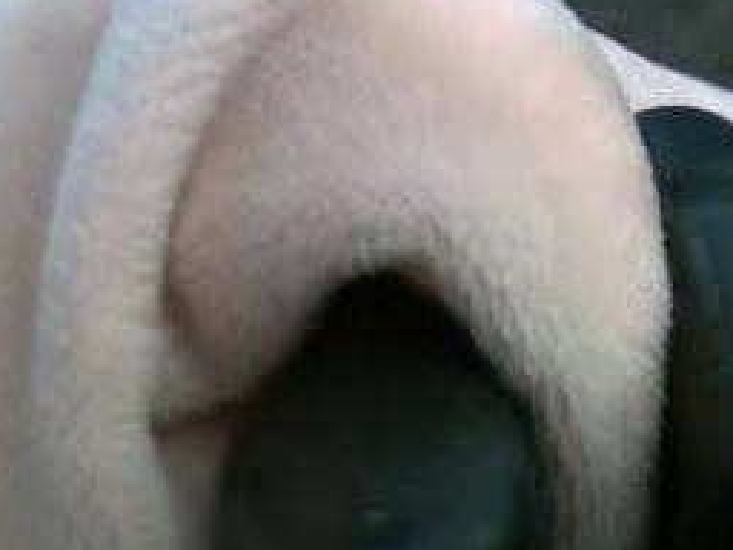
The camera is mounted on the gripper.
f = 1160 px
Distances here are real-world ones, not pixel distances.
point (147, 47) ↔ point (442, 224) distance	0.020 m.
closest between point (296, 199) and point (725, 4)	Point (296, 199).
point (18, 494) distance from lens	0.070 m.
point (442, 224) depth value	0.059 m.
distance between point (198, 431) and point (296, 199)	0.015 m.
